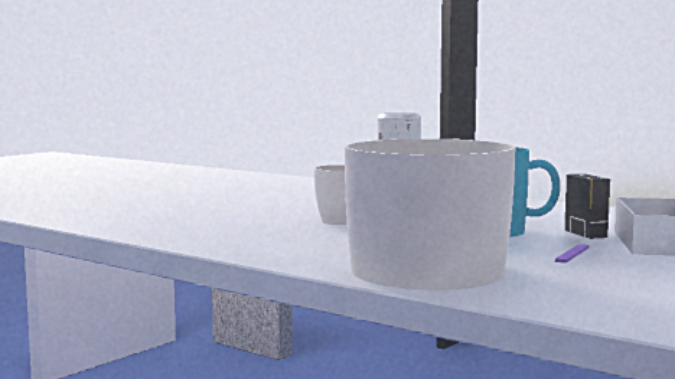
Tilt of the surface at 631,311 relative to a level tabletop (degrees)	0
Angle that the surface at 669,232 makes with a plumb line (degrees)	0
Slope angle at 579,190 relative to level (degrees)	90
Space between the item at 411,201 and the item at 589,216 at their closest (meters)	0.172
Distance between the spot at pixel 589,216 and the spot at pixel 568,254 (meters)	0.110
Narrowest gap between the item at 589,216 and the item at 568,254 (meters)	0.049
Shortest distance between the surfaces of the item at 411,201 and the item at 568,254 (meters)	0.063
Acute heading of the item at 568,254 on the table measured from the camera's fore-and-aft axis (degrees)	30
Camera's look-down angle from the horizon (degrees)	8
